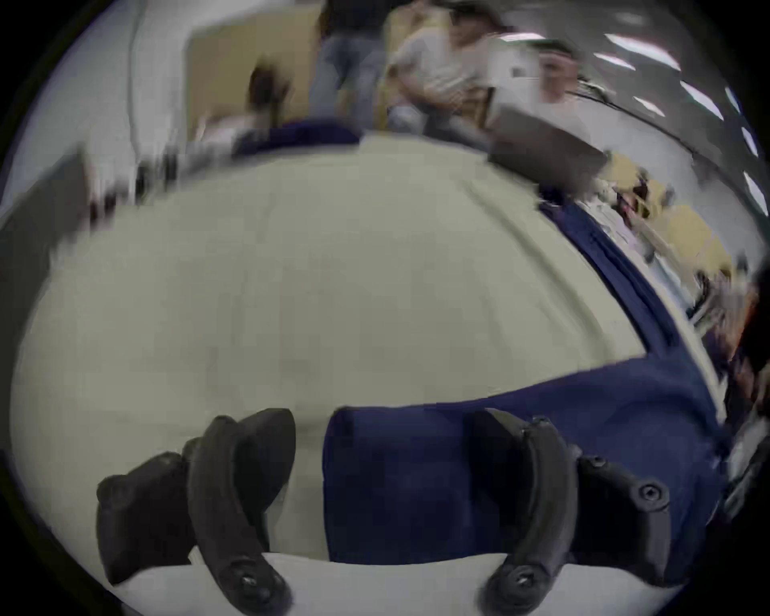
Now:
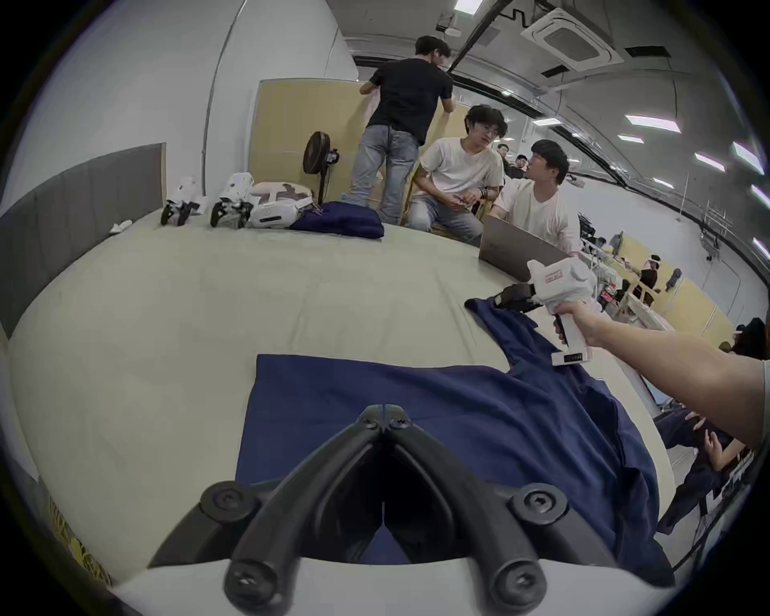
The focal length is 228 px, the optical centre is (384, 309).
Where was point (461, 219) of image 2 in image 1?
[449, 123]
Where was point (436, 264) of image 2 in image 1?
[445, 163]
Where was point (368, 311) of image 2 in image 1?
[359, 240]
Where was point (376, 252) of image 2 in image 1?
[354, 155]
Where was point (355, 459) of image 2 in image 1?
on the gripper
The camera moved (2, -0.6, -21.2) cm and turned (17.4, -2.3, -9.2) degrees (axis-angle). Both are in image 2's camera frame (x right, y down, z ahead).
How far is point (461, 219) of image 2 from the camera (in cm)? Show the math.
Match in image 1: (449, 123)
Lens distortion: too large to triangulate
Depth by eye ≈ 125.5 cm
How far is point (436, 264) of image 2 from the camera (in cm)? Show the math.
Match in image 1: (445, 163)
Lens distortion: too large to triangulate
Depth by eye ≈ 64.9 cm
